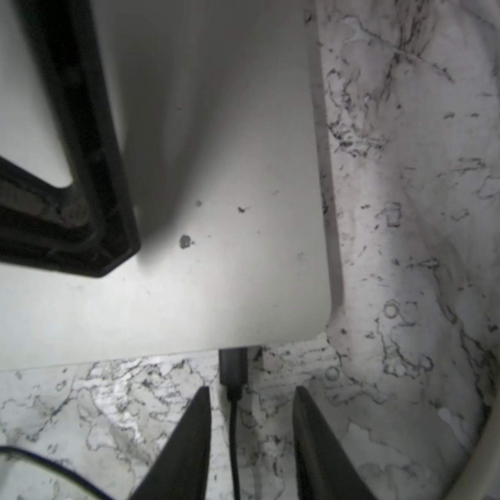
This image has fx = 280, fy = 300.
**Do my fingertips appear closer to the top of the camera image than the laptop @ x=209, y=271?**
No.

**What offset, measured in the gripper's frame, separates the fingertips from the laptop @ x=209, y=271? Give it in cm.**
The fingertips need to go 1.6cm left, 3.8cm up and 1.9cm forward.

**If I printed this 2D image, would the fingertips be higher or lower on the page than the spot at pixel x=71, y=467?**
The fingertips are higher in the 2D image.

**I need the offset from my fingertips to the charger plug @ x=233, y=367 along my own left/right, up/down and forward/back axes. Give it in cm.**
Should be 0.8cm left, 0.9cm up and 0.7cm forward.

